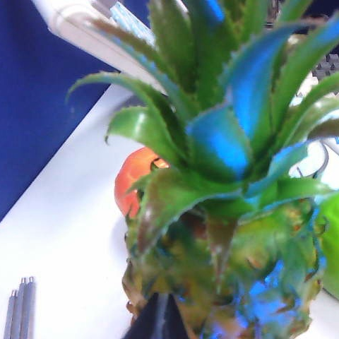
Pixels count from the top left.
Could you estimate how much farther pixel x=112, y=186 is from the camera than the pineapple at x=223, y=213, in cm? Roughly is fine.
=> ~21 centimeters
whether pixel x=53, y=150 is farther from the viewer than pixel x=221, y=27
=> Yes
What is the distance between pixel x=109, y=95 and the pineapple at x=223, y=213, measured point to point, in cm? Roughly is fine.
=> ~40 centimeters
Q: distance between pixel x=112, y=186 and pixel x=229, y=149, in cm? Roughly is fine.
=> ~24 centimeters
